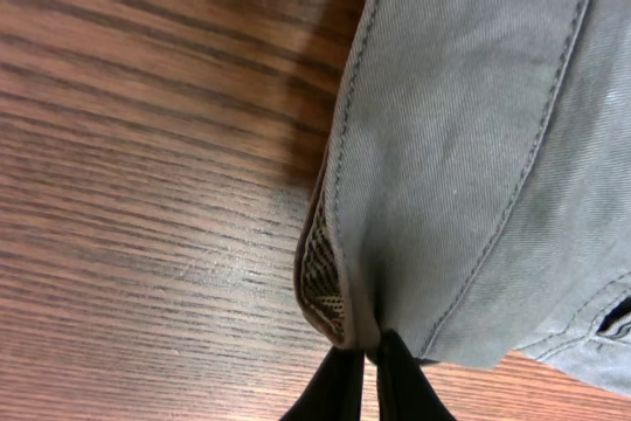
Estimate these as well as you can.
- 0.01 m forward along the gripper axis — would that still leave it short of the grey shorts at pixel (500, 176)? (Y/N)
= Y
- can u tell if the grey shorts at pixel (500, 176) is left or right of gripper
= right
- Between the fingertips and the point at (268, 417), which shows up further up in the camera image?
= the fingertips
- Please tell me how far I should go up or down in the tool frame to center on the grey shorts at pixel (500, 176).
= 0.033 m up
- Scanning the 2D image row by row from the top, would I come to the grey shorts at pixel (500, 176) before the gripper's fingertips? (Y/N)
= Y
